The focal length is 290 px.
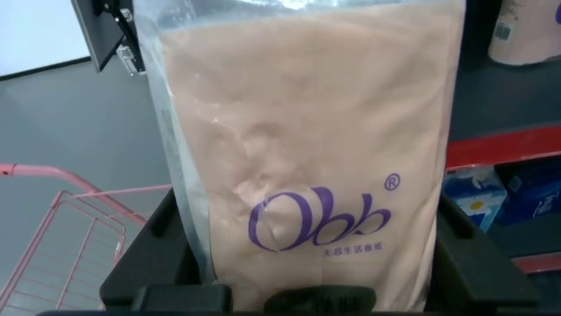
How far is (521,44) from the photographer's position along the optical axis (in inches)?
16.39

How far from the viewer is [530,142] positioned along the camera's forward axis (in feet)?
1.146

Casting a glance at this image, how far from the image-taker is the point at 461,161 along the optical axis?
1.177ft

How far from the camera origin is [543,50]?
0.415 m

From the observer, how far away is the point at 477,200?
53.9cm

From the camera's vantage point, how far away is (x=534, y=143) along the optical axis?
13.75 inches

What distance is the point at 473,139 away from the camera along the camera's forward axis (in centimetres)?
35.1
